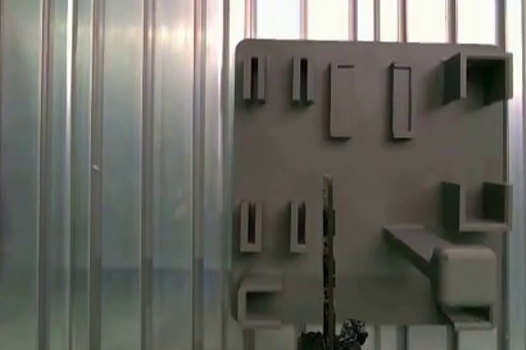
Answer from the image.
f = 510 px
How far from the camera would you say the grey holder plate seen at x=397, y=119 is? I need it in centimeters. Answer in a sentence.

The camera is separated from the grey holder plate seen at x=397, y=119 by 38.3 cm.

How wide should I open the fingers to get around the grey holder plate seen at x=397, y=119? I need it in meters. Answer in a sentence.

The grey holder plate seen at x=397, y=119 measures 0.201 m across.

